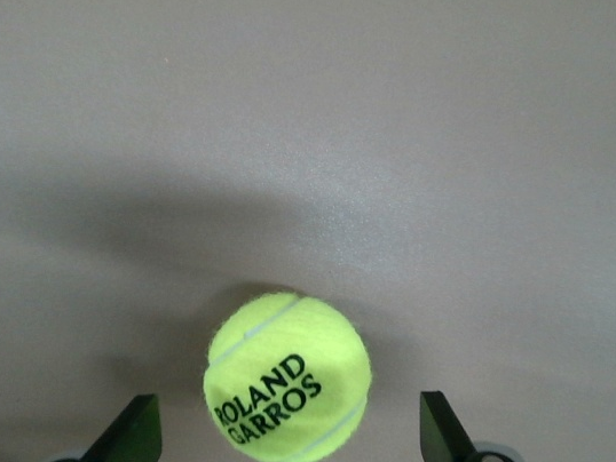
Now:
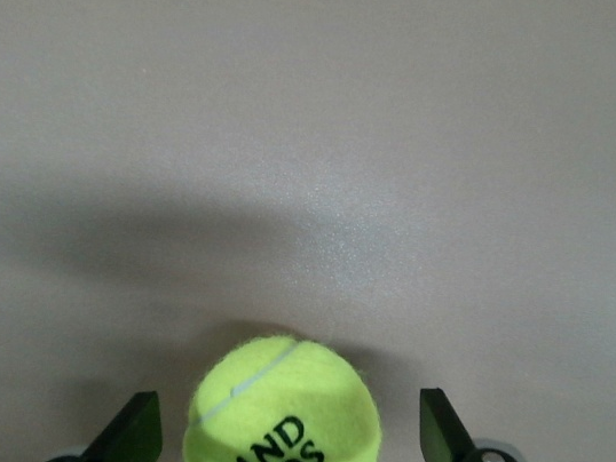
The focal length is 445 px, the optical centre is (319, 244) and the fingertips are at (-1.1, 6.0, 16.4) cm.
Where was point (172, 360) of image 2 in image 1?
[184, 329]
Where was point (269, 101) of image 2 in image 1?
[277, 87]
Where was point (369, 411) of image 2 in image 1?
[361, 354]
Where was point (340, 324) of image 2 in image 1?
[339, 286]
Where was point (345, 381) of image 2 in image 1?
[341, 329]
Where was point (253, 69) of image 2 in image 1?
[262, 58]
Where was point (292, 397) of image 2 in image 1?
[295, 339]
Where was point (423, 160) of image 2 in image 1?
[415, 140]
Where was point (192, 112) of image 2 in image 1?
[209, 97]
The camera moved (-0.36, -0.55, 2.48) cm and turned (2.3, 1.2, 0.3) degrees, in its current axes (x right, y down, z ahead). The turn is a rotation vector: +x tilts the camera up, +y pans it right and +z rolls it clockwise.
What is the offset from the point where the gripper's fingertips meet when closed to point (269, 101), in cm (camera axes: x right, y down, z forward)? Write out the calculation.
Match in image 1: (277, 87)
Lens distortion: small
Without the rotation = (277, 87) rotated by (-2.3, -1.2, -0.3) degrees = (267, 107)
Parallax in y = 107 − 101 = 6 px, too small to triangulate
Estimated depth ≈ 18.6 cm
Right of the camera = (x − centre x) × depth ÷ focal length = (269 − 319) × 18.6 ÷ 445 = -2.1 cm
Down from the camera = (y − centre y) × depth ÷ focal length = (101 − 244) × 18.6 ÷ 445 = -6.0 cm
Offset = (right, down, depth) − fingertips = (-2.1, -6.0, 18.6) − (-1.1, 6.0, 16.4) = (-1.0, -12.0, 2.2) cm
Would the fingertips close on that exact spot? no
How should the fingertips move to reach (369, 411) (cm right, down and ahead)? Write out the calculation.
Match in image 1: (361, 354)
Lens distortion: small
Without the rotation = (361, 354) rotated by (-2.3, -1.2, -0.3) degrees = (353, 373)
Parallax in y = 373 − 411 = -38 px
Pixels from centre = 373 − 244 = 129 px
Depth = (focal length × move down − pixels from centre × move ahead) ÷ parallax = (445 × (-0.55) − 129 × 2.48) ÷ (-38) = (-244.75 − 319.92) ÷ (-38) = -564.67 ÷ (-38) = 14.9 cm
Right of the camera = (x − centre x) × depth ÷ focal length = (369 − 319) × 14.9 ÷ 445 = 1.7 cm
Down from the camera = (y − centre y) × depth ÷ focal length = (411 − 244) × 14.9 ÷ 445 = 5.6 cm
Offset = (right, down, depth) − fingertips = (1.7, 5.6, 14.9) − (-1.1, 6.0, 16.4) = (2.8, -0.4, -1.5) cm
Would the fingertips close on that exact spot? maybe
